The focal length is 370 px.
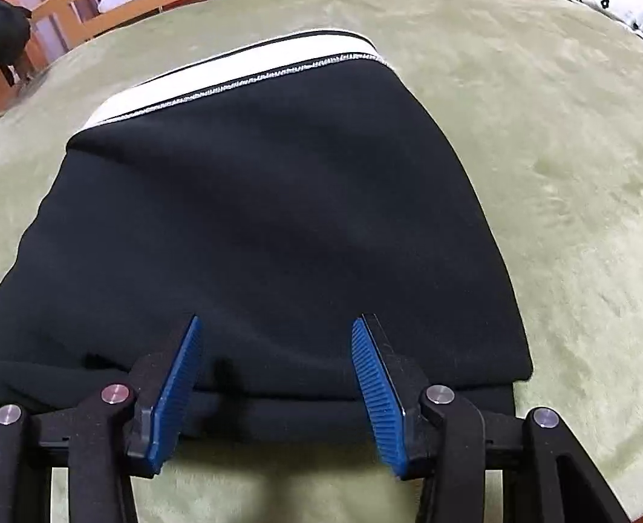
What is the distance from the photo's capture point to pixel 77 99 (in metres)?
0.61

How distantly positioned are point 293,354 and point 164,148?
15.6cm

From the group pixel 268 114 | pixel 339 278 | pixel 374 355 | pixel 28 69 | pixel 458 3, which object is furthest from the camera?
pixel 28 69

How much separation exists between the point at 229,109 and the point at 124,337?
0.499ft

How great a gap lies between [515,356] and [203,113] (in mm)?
227

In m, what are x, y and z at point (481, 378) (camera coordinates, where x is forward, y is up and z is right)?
(0.140, -0.049, 0.067)

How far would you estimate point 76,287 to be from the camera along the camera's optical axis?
7.11 inches

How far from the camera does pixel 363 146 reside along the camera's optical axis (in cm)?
19.1

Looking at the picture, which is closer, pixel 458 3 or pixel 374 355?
pixel 374 355

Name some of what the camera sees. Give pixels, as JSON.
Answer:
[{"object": "green bedspread", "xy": [602, 240]}]

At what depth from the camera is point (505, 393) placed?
0.14 metres

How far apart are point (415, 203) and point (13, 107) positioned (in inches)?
49.18

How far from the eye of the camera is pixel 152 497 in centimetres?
16.0

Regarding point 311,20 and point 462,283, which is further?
point 311,20

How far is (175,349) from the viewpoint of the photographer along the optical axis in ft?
0.31

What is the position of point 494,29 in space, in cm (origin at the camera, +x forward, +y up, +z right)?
(44.9, 34.2, 27.8)

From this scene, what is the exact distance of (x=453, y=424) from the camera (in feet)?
0.23

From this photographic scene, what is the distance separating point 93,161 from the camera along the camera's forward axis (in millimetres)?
243
